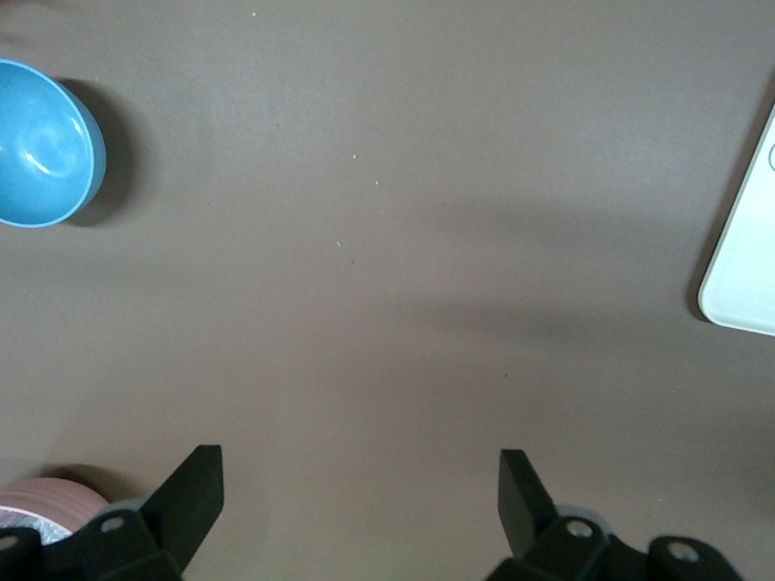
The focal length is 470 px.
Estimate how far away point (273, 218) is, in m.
0.463
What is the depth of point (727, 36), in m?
0.416
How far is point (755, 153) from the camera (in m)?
0.443
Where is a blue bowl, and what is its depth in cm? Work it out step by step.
Pixel: (52, 145)
Opposite edges: (52, 80), (52, 223)
Size in pixels = 223 - 80 = 143 px
Actual size ~ 12.1 cm
Depth = focal length * actual size / size in pixels = 470 * 12.1 / 143 = 39.8 cm
